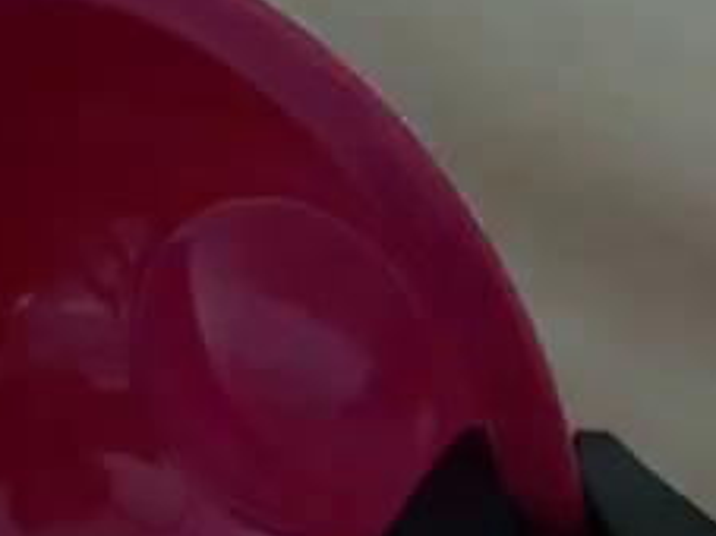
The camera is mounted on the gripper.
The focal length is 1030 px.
Prompt: How far is point (165, 316) from point (23, 89)?
[a] 2 cm
[b] 4 cm
Response: [b]

Prompt: Quick one: point (313, 256) or point (645, 33), which is farther out from the camera?
[a] point (645, 33)
[b] point (313, 256)
Response: [a]

Prompt: Depth of point (654, 326) from the viewer?
[a] 21 cm
[b] 11 cm
[c] 40 cm
Response: [a]

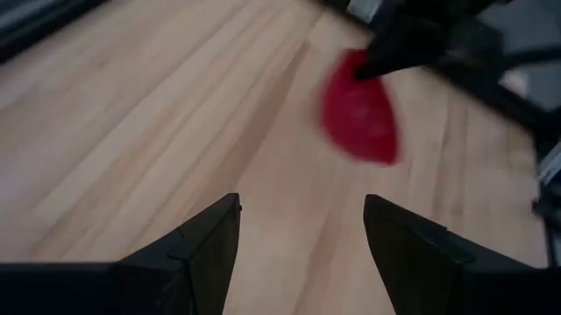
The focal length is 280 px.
Prompt: How far is point (69, 54) from point (209, 234)?
[a] 21 cm
[b] 36 cm
Response: [b]

Prompt: Quick one: point (294, 41) or point (195, 122), which is farther out from the camera?
[a] point (294, 41)
[b] point (195, 122)
Response: [a]

Prompt: Depth of point (87, 122) from the viewer?
[a] 20 cm
[b] 29 cm
[c] 57 cm
[d] 41 cm
Response: [b]

